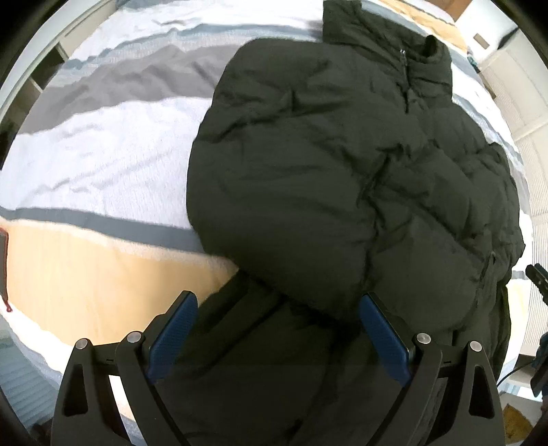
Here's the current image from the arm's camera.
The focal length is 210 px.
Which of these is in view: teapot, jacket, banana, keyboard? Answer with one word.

Jacket

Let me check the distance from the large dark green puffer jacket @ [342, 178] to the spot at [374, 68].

22.6 cm.

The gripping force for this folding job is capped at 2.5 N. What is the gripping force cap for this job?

The gripping force is capped at 2.5 N.

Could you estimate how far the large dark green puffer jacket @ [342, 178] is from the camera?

14.7 cm.

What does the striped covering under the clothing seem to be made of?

It seems to be made of soft, wrinkled fabric.

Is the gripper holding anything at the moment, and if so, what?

No, the gripper's blue-tipped fingers look open, with nothing gripped between them.

